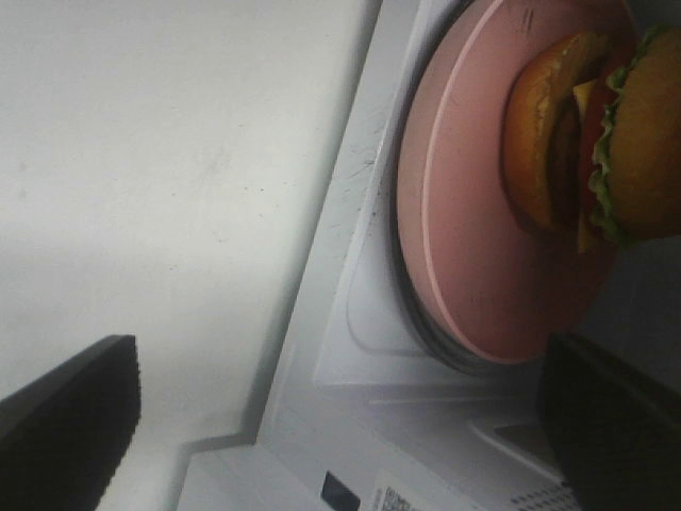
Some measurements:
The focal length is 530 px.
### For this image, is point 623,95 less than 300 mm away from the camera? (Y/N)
Y.

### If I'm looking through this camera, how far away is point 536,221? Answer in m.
0.296 m.

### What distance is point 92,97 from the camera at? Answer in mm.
211 mm.

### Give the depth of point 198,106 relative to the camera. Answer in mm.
239 mm.

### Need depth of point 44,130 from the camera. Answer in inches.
8.0 in.

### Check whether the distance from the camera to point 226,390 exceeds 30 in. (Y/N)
N.

